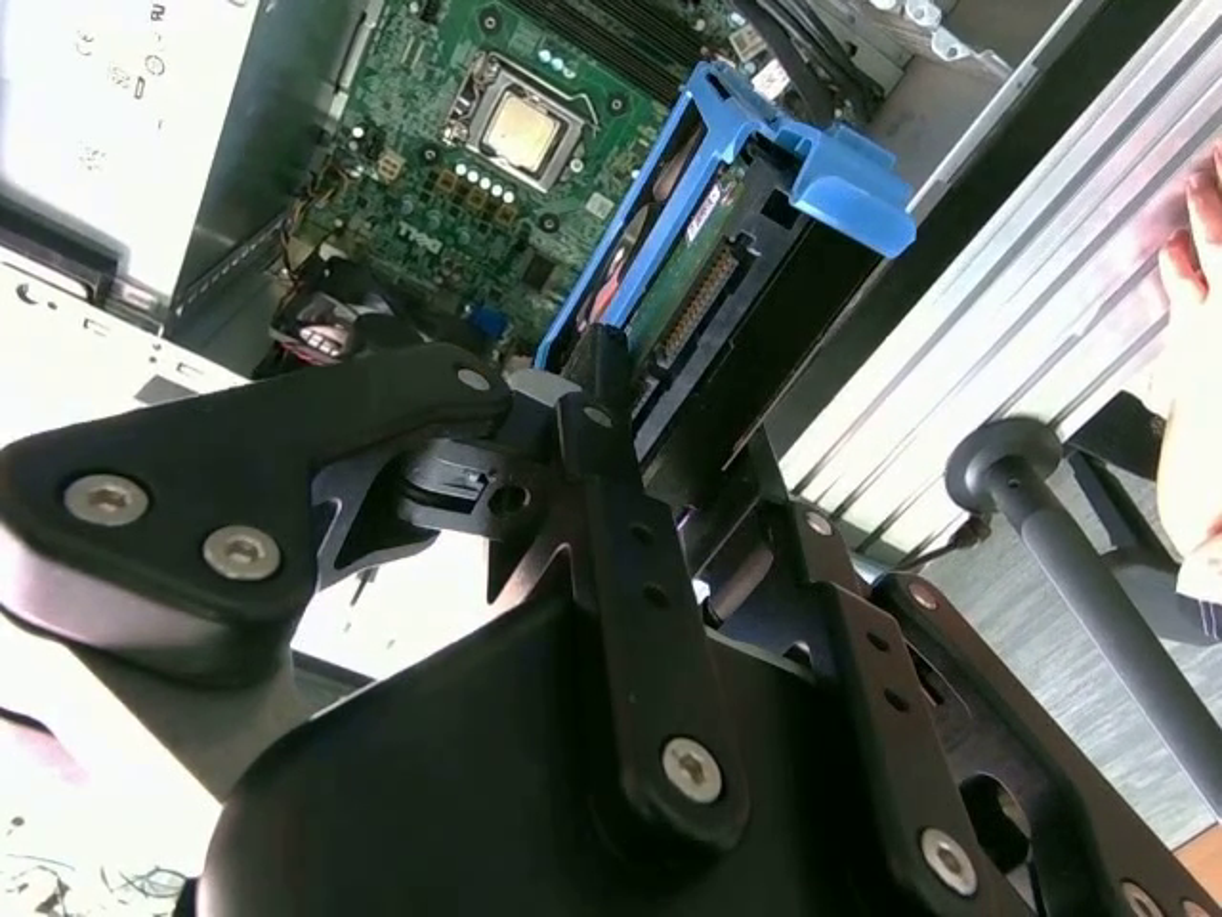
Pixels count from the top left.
- how wide would u say the CPU socket @ [510, 115] is
- I'd put it at 6.7 centimetres.
